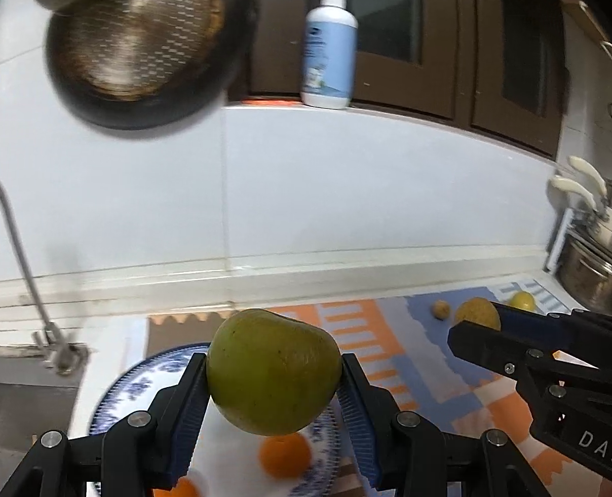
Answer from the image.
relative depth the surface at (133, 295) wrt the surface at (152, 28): 145 millimeters
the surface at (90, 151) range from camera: 273 millimeters
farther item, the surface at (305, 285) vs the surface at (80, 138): the surface at (305, 285)
